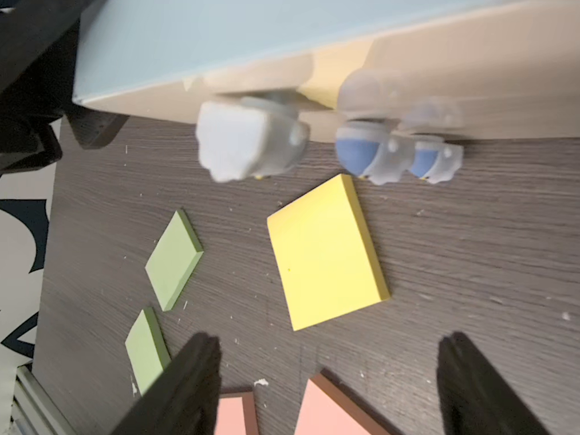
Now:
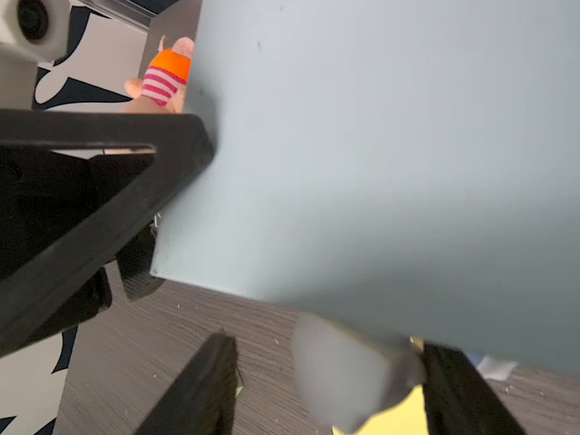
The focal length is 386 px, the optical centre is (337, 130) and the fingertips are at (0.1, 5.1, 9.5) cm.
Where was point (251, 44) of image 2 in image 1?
out of view
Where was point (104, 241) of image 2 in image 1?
[16, 41]
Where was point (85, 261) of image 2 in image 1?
out of view
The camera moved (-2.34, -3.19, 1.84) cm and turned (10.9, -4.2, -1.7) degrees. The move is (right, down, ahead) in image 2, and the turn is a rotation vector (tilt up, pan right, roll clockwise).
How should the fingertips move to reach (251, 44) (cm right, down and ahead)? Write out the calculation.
Same point in image 1: out of view, so can't triangulate
Depth ≈ 12.7 cm
Right of the camera ≈ -2.8 cm
Down from the camera ≈ -2.6 cm
Offset = (right, down, depth) - fingertips = (-2.8, -2.6, 12.7) - (0.1, 5.1, 9.5) = (-2.9, -7.7, 3.2) cm
Is that point where the fingertips would close? no
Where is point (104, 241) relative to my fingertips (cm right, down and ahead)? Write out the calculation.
Same point in image 1: (16, 41)
Lens distortion: small, but non-square pixels can throw off triangulation
Depth ≈ 10.9 cm
Right of the camera ≈ -6.6 cm
Down from the camera ≈ 2.9 cm
Offset = (right, down, depth) - fingertips = (-6.6, 2.9, 10.9) - (0.1, 5.1, 9.5) = (-6.7, -2.2, 1.4) cm
Is that point where the fingertips would close? no
